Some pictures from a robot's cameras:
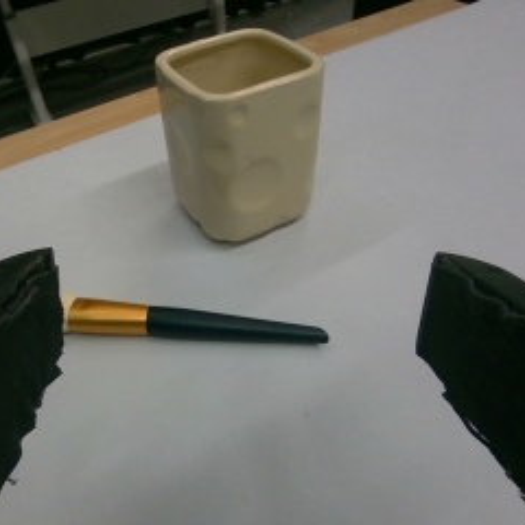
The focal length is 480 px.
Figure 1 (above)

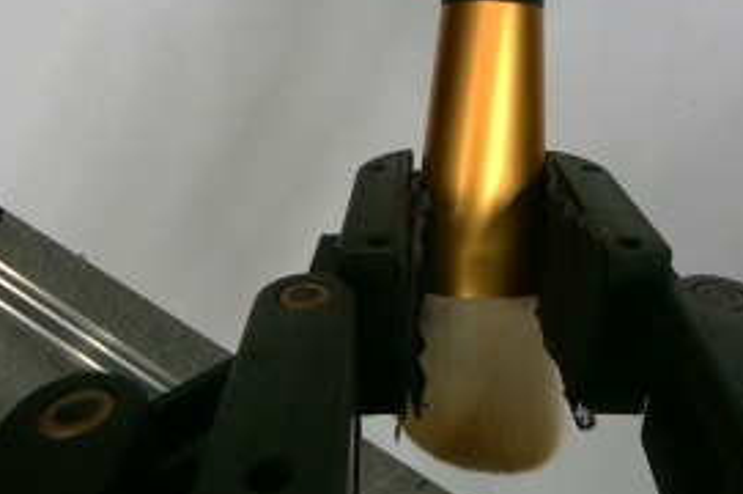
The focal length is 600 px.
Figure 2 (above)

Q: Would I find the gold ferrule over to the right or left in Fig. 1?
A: left
